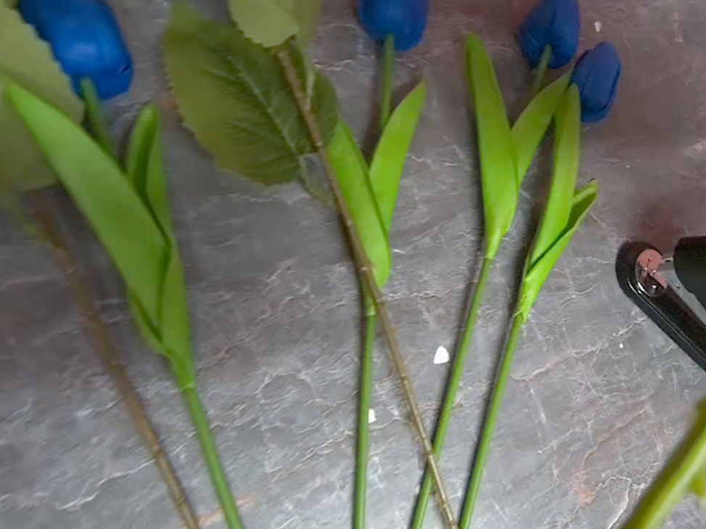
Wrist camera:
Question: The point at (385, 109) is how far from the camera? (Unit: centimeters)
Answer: Somewhere near 25.0 centimeters.

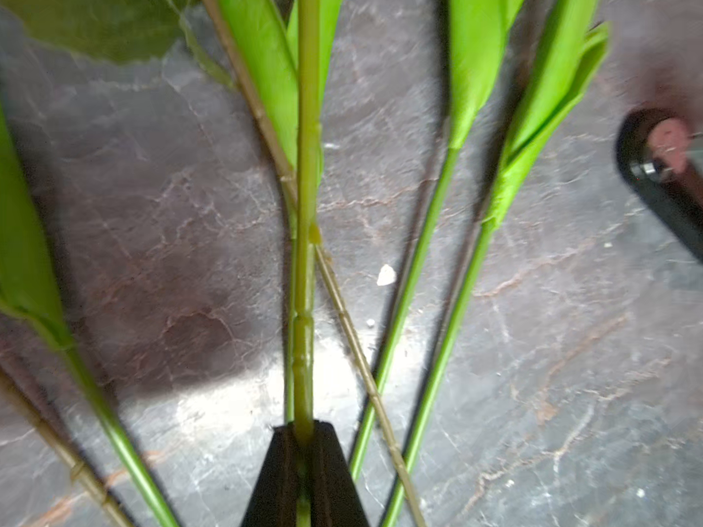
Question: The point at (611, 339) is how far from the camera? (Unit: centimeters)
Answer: Somewhere near 20.4 centimeters.

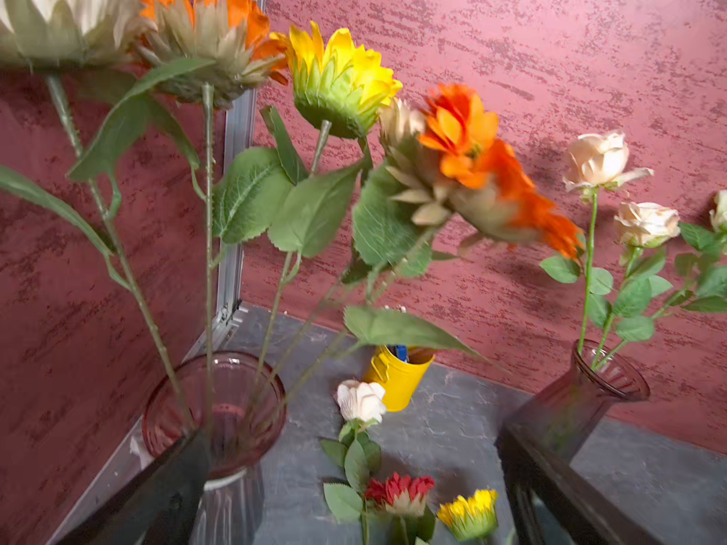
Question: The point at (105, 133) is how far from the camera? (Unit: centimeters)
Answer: Somewhere near 14.7 centimeters.

